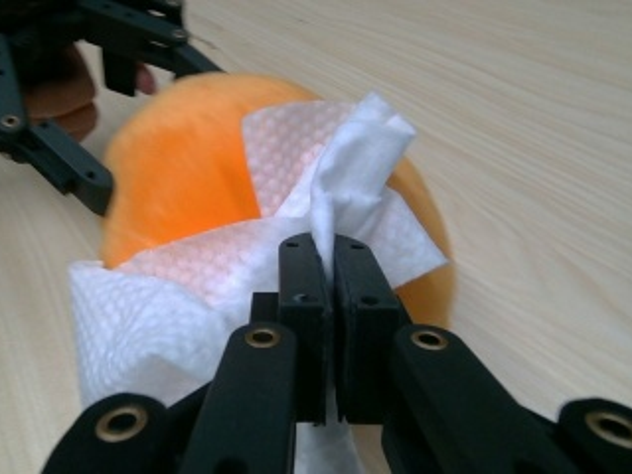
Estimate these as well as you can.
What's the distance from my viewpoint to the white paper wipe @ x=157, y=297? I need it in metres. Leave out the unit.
0.095
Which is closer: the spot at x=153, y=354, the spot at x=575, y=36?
spot at x=153, y=354
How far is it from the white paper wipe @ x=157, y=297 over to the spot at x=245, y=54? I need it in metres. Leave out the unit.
0.322
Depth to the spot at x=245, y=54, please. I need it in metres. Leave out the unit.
0.367
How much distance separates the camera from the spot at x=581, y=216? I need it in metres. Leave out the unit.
0.225
